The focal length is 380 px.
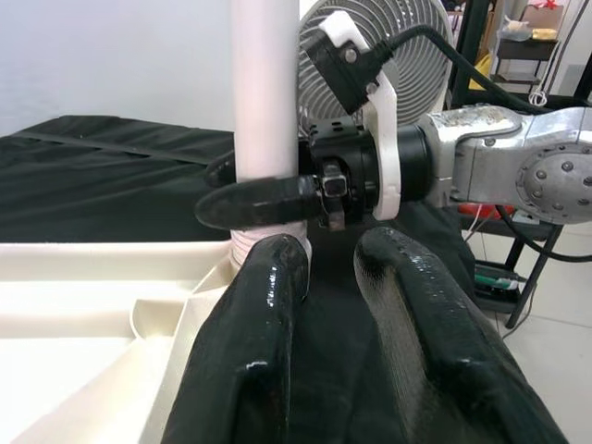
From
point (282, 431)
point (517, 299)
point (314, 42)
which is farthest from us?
point (517, 299)

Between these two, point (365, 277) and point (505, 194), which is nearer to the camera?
point (365, 277)

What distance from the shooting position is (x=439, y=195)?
0.767 feet

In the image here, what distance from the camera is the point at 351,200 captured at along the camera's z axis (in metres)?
0.214

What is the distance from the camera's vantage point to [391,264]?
0.247ft

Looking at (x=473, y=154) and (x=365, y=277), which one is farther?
(x=473, y=154)

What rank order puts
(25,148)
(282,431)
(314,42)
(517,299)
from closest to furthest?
(282,431), (314,42), (25,148), (517,299)

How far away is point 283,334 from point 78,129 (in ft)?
1.976

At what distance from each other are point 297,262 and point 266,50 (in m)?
0.120

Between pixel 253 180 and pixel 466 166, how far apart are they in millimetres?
128

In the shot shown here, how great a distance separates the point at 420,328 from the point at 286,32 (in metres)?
0.152

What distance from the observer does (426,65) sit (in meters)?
0.465

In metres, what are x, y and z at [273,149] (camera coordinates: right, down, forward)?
(-0.012, -0.038, 0.191)

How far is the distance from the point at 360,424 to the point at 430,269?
15.6cm

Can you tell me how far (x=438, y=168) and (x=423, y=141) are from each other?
19mm

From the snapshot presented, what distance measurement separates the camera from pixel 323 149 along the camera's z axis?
0.689 feet

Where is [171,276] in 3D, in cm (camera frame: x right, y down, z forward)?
(-8.7, 3.6, 26.4)

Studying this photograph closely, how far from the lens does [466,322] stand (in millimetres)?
61

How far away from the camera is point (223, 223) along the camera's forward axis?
199 millimetres

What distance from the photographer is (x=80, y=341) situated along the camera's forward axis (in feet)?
0.735

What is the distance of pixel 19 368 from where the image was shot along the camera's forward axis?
8.23 inches

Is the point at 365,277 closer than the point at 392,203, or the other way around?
the point at 365,277

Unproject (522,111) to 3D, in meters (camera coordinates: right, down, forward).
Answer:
(0.164, -0.082, 0.274)
